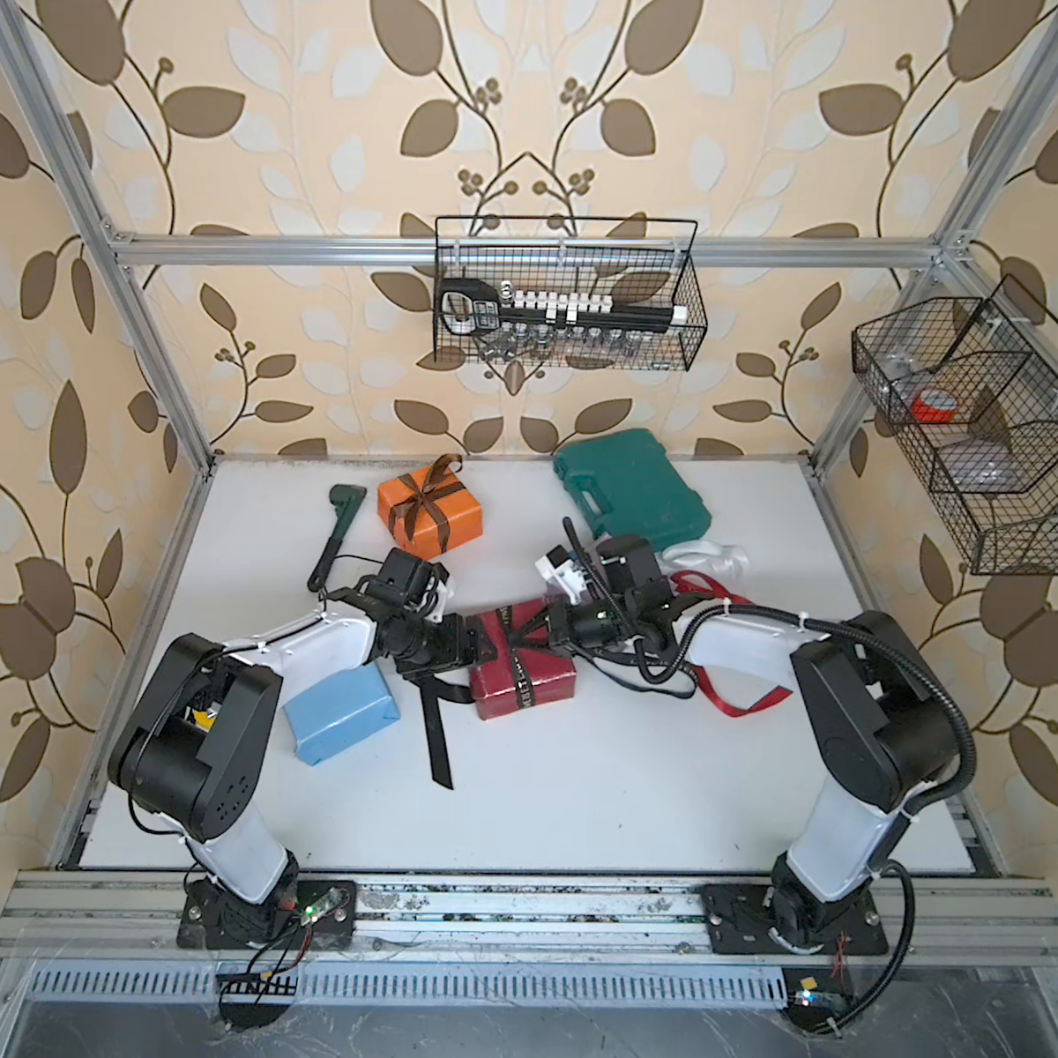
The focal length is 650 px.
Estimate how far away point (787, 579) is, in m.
1.052
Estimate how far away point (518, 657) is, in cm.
87.1
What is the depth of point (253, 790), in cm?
50.5
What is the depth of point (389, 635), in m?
0.688
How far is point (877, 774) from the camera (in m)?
0.477
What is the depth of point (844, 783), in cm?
52.1
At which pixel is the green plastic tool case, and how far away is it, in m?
(625, 482), 1.132 m
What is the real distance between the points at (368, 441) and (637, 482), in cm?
50.4
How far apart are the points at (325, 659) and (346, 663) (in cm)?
4.4
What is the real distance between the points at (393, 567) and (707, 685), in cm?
49.2
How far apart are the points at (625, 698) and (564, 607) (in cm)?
21.3
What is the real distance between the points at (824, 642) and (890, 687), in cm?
8.1
